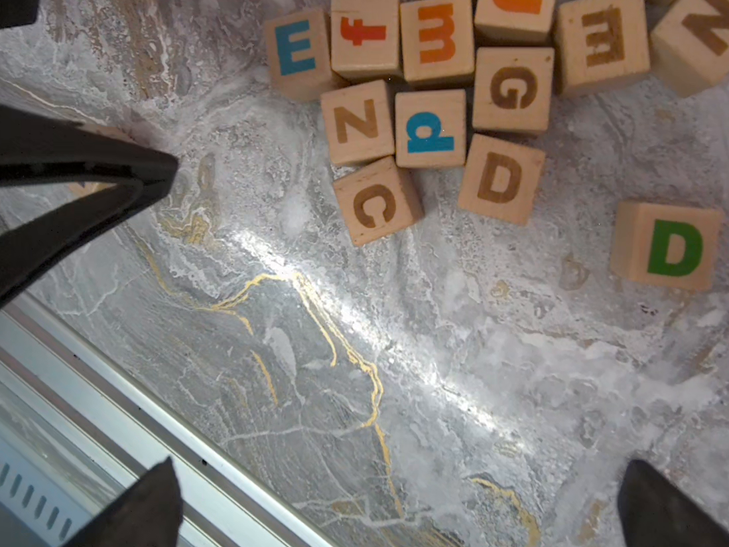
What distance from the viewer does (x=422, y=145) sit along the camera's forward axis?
18.3 centimetres

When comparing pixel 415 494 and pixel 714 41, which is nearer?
pixel 714 41

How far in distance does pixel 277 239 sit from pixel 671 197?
190 millimetres

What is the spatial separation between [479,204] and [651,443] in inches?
5.32

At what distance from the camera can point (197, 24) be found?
0.764ft

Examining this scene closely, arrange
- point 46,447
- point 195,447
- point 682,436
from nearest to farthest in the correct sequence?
point 682,436 → point 195,447 → point 46,447

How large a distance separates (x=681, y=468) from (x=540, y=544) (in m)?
0.076

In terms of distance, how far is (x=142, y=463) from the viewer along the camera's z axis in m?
0.292

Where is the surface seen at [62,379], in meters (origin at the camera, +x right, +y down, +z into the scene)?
(-0.188, 0.060, 0.298)

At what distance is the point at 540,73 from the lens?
0.543 ft

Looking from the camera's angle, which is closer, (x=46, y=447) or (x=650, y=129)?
(x=650, y=129)

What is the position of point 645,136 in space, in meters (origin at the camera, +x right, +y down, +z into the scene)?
(0.124, -0.056, 0.185)

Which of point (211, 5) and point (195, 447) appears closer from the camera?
point (211, 5)

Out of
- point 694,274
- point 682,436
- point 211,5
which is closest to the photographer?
point 694,274

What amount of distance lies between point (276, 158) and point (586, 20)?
0.505ft

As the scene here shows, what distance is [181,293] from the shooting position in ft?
0.863

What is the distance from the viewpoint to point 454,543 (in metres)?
0.243

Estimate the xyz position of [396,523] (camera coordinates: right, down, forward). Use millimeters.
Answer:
(18, 124, 251)

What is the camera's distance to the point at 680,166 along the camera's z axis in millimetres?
184

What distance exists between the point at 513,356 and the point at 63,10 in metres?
0.303

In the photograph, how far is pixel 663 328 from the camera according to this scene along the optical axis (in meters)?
0.197

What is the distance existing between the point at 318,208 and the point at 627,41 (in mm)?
152

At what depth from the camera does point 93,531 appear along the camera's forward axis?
82mm
